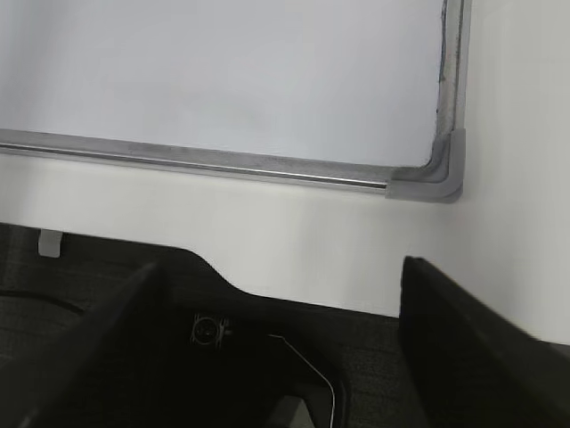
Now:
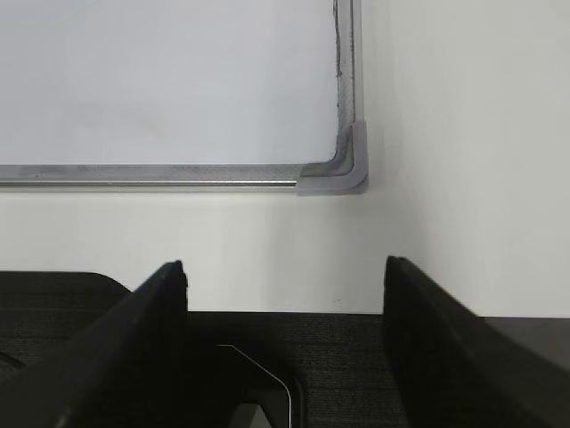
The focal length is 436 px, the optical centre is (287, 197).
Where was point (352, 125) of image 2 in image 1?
[450, 133]
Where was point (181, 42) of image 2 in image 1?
[284, 37]
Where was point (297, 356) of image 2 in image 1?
[343, 357]
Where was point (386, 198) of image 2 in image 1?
[479, 210]
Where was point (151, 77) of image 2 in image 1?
[253, 69]
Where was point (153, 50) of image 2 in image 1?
[257, 43]
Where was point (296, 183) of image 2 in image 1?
[386, 185]
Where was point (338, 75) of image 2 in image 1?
[441, 80]
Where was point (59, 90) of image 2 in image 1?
[167, 75]
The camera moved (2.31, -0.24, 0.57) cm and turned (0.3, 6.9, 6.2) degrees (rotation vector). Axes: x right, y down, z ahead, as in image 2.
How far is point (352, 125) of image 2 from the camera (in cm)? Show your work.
Match in image 1: (450, 133)
Lens distortion: small
With the camera's turn undone = (450, 133) rotated by (-0.3, -6.9, -6.2) degrees = (385, 124)
Shift in x = 385 − 352 = 33 px
Pixels from centre = 385 − 287 = 98 px
Depth = (focal length × move right − pixels from centre × move ahead) / shift = (436 × 2.31 − 98 × 0.57) / 33 = (1007.16 − 55.86) / 33 = 951.3 / 33 = 28.8 cm
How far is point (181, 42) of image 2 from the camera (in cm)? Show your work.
Match in image 1: (284, 37)
Lens distortion: small
With the camera's turn undone = (284, 37) rotated by (-0.3, -6.9, -6.2) degrees = (214, 42)
Shift in x = 214 − 181 = 33 px
Pixels from centre = 214 − 287 = -73 px
Depth = (focal length × move right − pixels from centre × move ahead) / shift = (436 × 2.31 − (-73) × 0.57) / 33 = (1007.16 − (-41.61)) / 33 = 1048.77 / 33 = 31.8 cm
